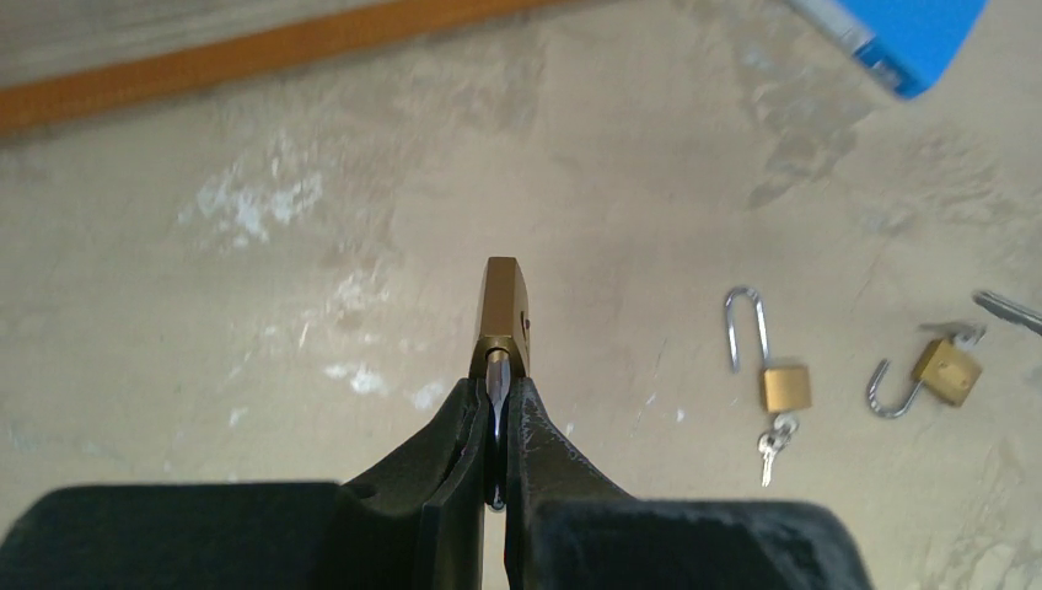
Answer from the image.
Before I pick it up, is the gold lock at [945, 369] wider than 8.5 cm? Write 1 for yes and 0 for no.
0
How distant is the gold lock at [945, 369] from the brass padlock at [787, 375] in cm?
11.3
